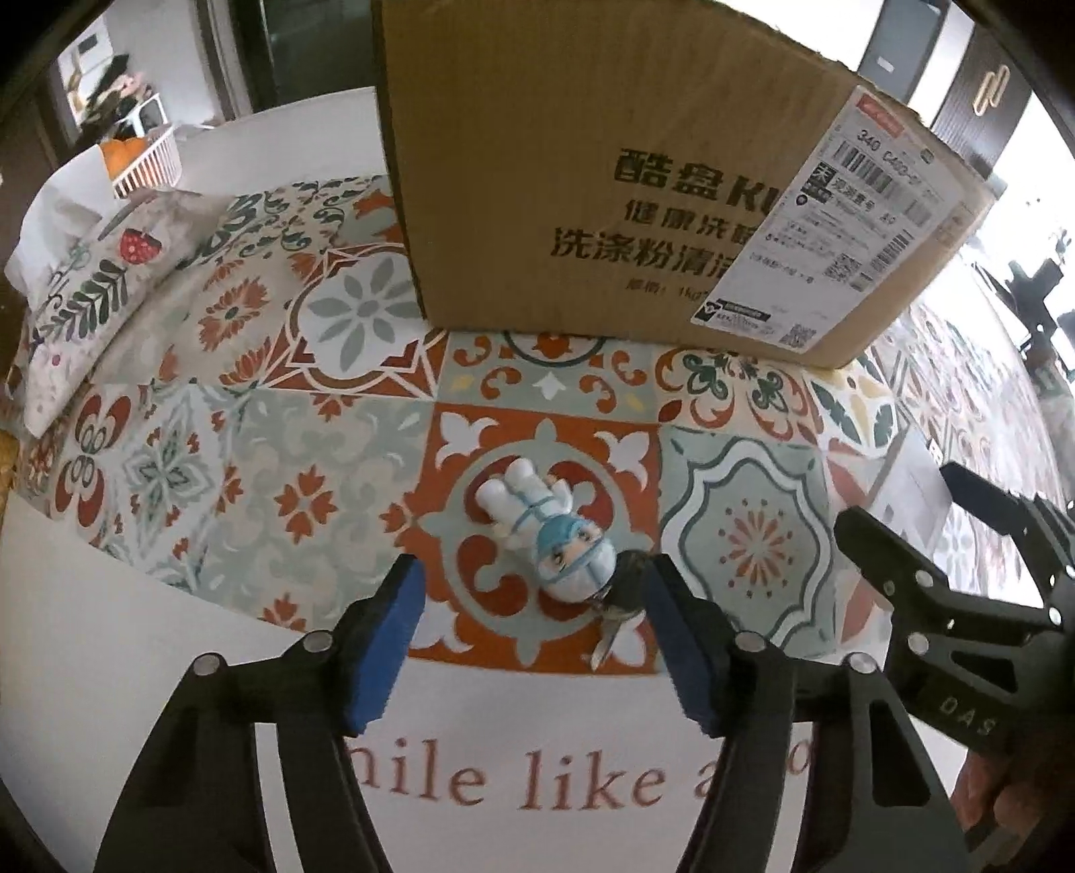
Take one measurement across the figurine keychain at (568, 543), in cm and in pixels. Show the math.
Real size ≈ 7.0 cm
Opposite edges: (511, 463), (625, 621)
Size in pixels = √((625 - 511)² + (621 - 463)²) = 195 px
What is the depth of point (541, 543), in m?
0.126
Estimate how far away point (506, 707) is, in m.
0.125
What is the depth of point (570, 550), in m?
0.123
